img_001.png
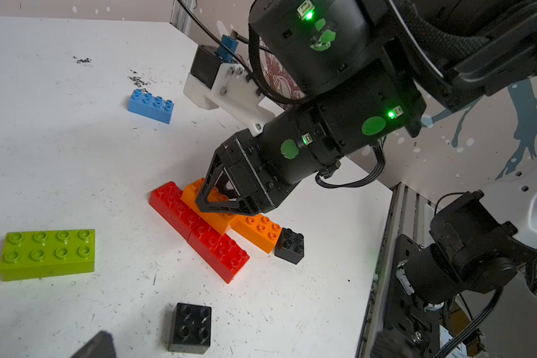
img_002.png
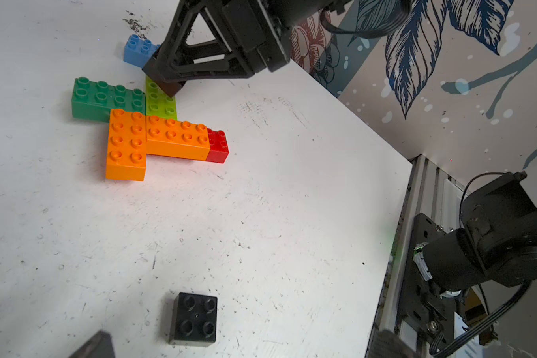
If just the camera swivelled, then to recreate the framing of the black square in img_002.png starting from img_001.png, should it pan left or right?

right

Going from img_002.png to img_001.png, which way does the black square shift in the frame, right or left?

right

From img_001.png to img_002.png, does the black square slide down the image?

yes

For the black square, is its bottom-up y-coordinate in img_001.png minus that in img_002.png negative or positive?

positive

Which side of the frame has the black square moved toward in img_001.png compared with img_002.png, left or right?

right

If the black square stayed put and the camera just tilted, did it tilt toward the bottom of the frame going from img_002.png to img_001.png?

yes

